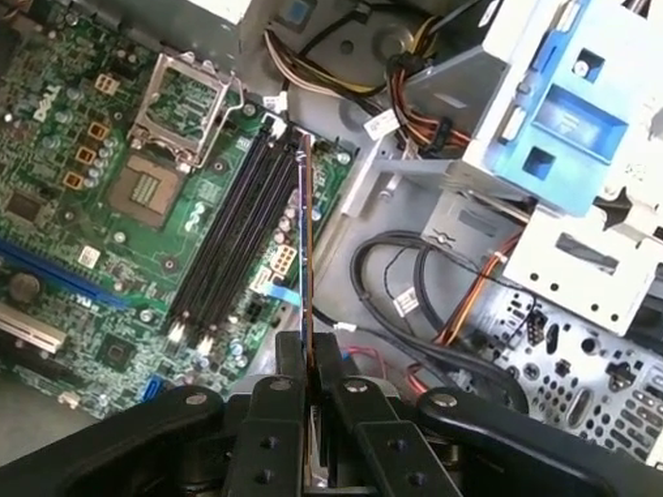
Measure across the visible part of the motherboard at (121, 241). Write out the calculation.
Physical size ≈ 24.8 cm
Edges: (44, 392), (210, 68)
Size in pixels = sqrt((210 - 44)^2 + (392 - 68)^2) = 364 px
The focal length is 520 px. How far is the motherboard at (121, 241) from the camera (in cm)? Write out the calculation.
Distance from the camera = focal length * physical size / size in pixels = 520 * 24.8 / 364 = 35.4 cm
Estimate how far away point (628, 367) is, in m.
0.258
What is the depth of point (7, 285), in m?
0.347
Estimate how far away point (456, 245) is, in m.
0.318
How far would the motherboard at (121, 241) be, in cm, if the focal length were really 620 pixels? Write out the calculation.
Distance from the camera = focal length * physical size / size in pixels = 620 * 24.8 / 364 = 42.2 cm
